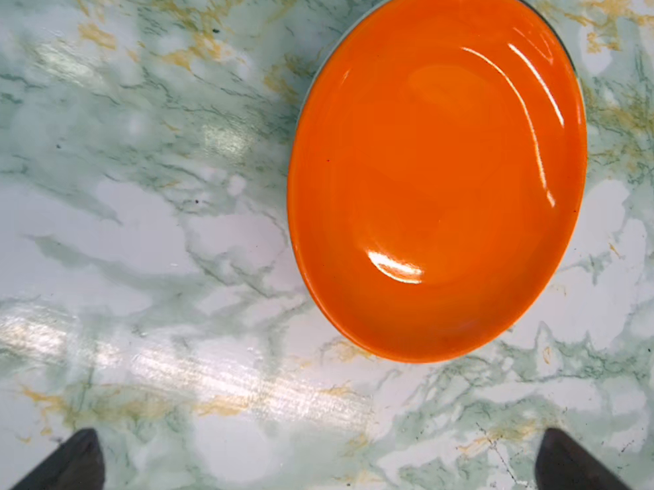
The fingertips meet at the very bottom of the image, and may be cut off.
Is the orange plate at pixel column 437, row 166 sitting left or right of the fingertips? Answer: Right
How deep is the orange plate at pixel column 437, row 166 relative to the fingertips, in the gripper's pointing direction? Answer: 13.5 cm
